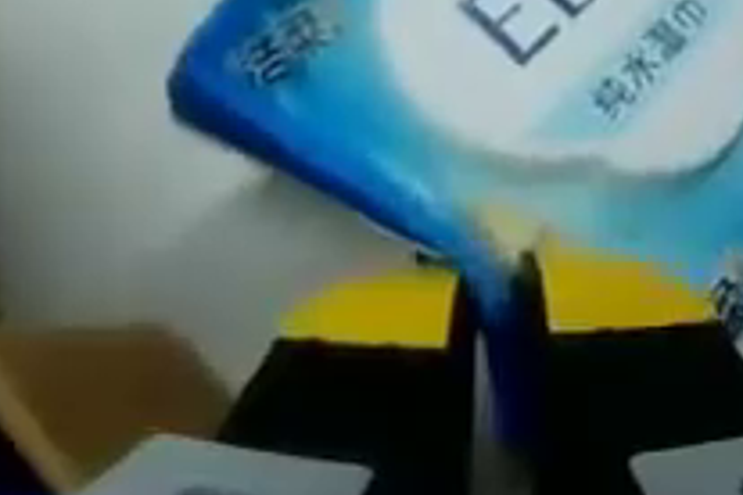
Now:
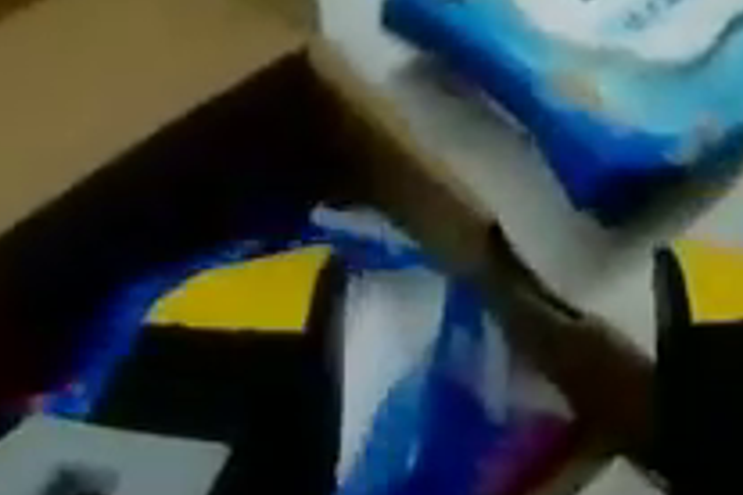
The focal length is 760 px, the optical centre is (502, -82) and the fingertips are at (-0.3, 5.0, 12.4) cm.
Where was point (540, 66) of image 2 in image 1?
[442, 200]
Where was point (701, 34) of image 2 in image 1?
[726, 107]
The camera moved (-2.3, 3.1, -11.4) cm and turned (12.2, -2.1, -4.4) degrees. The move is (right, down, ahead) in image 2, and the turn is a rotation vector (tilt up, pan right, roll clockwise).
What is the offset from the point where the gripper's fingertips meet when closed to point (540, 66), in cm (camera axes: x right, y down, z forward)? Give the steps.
In image 1: (442, 200)
Lens distortion: small
With the camera's turn undone = (442, 200) rotated by (-12.2, 2.1, 4.4) degrees = (434, 397)
Parallax in y = 397 - 66 = 331 px
Pixels from centre = 397 - (-82) = 479 px
Depth = (focal length * move down - pixels from centre * move ahead) / parallax = (760 * 3.1 - 479 * (-11.4)) / 331 = (2356 - (-5460.6)) / 331 = 7816.6 / 331 = 23.6 cm
Right of the camera = (x - centre x) * depth / focal length = (540 - 502) * 23.6 / 760 = 1.2 cm
Down from the camera = (y - centre y) * depth / focal length = (66 - (-82)) * 23.6 / 760 = 4.6 cm
Offset = (right, down, depth) - fingertips = (1.2, 4.6, 23.6) - (-0.3, 5.0, 12.4) = (1.5, -0.4, 11.2) cm
Would the fingertips close on that exact spot? no
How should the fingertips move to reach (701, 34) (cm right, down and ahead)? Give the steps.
In image 1: (726, 107)
Lens distortion: significant, but it mostly cancels in the depth
With the camera's turn undone = (726, 107) rotated by (-12.2, 2.1, 4.4) degrees = (754, 315)
Parallax in y = 315 - 34 = 281 px
Pixels from centre = 315 - (-82) = 397 px
Depth = (focal length * move down - pixels from centre * move ahead) / parallax = (760 * 3.1 - 397 * (-11.4)) / 281 = (2356 - (-4525.8)) / 281 = 6881.8 / 281 = 24.5 cm
Right of the camera ≈ 6.6 cm
Down from the camera ≈ 3.9 cm
Offset = (right, down, depth) - fingertips = (6.6, 3.9, 24.5) - (-0.3, 5.0, 12.4) = (6.9, -1.1, 12.1) cm
Would the fingertips close on that exact spot? no
